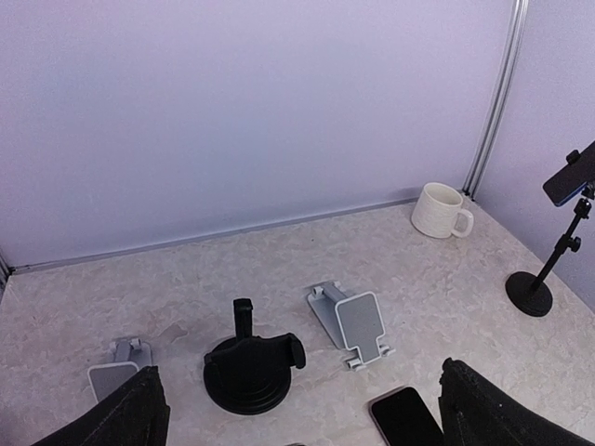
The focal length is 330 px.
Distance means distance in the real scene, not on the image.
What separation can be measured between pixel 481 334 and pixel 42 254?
813mm

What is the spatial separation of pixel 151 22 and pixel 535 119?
0.853 meters

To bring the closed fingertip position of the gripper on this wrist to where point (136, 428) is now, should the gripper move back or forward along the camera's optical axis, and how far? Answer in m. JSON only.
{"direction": "back", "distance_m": 0.020}

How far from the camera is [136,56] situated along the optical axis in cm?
40.3

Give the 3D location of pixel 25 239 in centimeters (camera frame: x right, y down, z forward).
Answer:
(-52.0, 3.0, 47.5)

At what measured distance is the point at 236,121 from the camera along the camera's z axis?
530 mm

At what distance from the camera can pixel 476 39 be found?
0.598 metres

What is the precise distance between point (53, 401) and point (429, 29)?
895mm

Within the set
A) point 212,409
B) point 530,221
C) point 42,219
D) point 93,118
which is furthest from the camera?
point 530,221

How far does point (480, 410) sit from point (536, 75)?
2.861 feet

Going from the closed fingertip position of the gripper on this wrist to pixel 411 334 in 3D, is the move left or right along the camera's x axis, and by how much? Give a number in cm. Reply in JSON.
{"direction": "right", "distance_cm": 17.0}

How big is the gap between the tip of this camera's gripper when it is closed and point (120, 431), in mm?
56

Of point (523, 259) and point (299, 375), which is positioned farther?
point (523, 259)

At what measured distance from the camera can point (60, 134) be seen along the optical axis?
16.32 inches

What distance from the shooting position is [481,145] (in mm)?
805

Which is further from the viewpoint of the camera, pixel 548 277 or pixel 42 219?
pixel 548 277

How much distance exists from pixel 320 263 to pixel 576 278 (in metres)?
0.651

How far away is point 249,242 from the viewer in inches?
23.85

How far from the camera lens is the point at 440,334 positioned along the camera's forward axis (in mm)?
463

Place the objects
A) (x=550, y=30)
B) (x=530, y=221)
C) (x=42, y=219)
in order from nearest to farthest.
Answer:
(x=42, y=219) < (x=550, y=30) < (x=530, y=221)

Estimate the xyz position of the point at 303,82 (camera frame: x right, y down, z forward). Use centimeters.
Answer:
(0.9, -24.4, 53.3)

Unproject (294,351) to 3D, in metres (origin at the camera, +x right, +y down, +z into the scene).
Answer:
(-0.003, 0.100, 0.243)

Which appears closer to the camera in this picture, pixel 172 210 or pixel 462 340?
pixel 462 340

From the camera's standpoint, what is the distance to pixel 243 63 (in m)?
0.476

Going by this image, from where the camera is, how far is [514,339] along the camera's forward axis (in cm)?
45.0

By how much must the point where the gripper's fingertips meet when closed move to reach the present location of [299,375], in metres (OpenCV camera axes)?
(0.001, 0.148, 0.303)

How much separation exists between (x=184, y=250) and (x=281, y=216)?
21.4 centimetres
